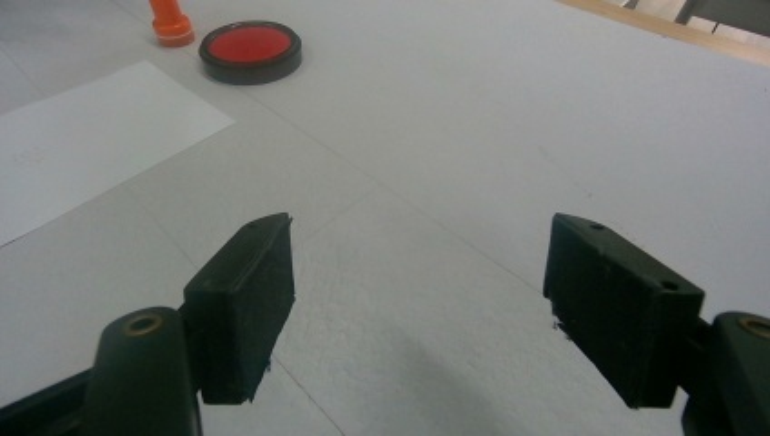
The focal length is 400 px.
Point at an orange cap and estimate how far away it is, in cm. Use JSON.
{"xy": [171, 26], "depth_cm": 28.2}
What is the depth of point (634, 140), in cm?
23.3
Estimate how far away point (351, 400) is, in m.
0.134
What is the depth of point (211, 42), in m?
0.272
